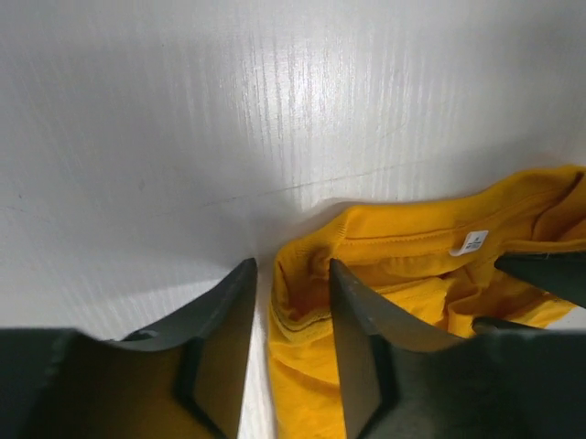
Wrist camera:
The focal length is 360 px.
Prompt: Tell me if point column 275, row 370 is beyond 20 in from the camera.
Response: No

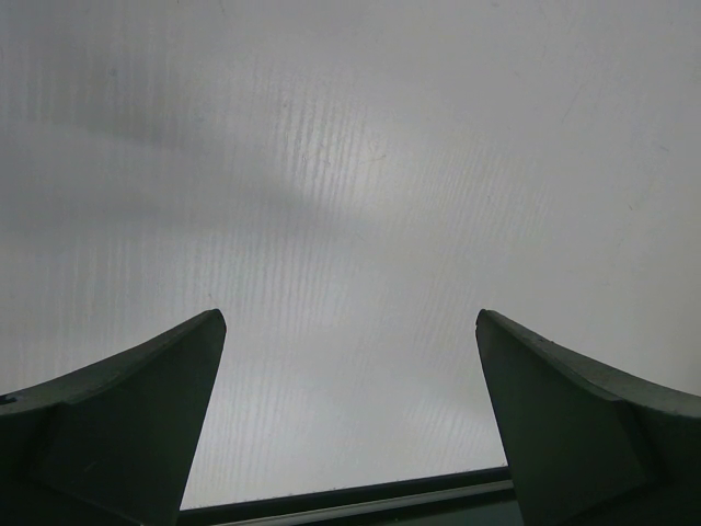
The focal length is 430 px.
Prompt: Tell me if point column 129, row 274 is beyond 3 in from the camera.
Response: Yes

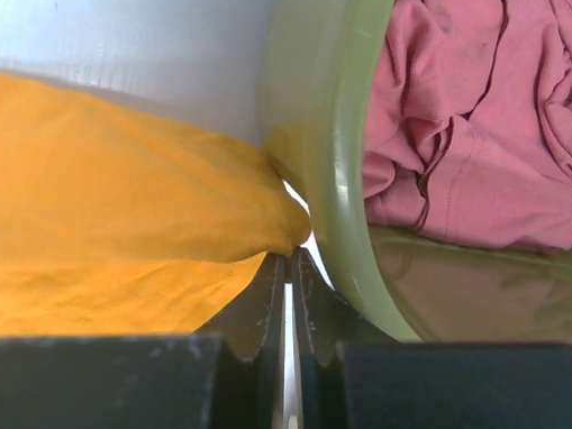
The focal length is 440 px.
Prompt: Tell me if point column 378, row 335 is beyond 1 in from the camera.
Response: Yes

